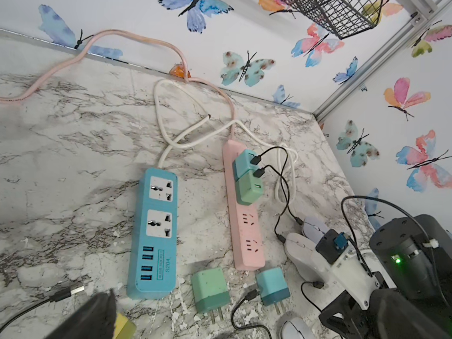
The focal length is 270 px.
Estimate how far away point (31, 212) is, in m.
0.307
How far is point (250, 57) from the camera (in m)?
0.649
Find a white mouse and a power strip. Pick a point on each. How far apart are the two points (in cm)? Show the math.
White mouse: pixel (313, 267), depth ≈ 48.6 cm
Power strip: pixel (151, 283), depth ≈ 31.1 cm
Offset across the image ≈ 24.1 cm
Depth offset = 48.6 - 31.1 = 17.5 cm
Distance = √(offset across the image² + depth offset²) = √(24.1² + 17.5²) = 29.8 cm
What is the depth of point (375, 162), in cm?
81.3
